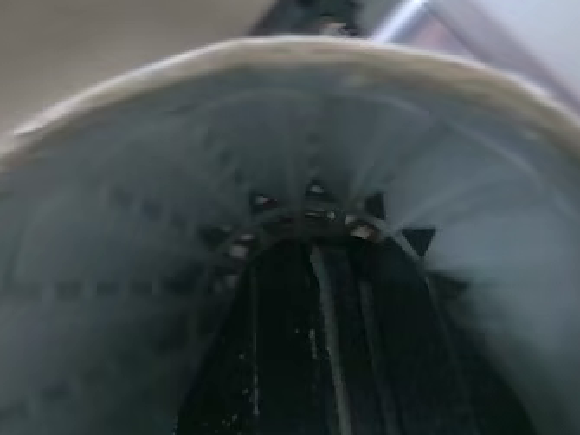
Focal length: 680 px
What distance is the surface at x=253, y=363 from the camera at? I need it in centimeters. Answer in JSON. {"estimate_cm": 6.5}
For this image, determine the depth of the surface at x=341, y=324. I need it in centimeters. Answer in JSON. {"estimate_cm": 7.0}
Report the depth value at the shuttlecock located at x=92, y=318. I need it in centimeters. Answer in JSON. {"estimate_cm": 7.7}
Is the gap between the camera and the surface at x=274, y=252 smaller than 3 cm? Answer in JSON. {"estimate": false}
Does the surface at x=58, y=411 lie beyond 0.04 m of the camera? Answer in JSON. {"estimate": true}
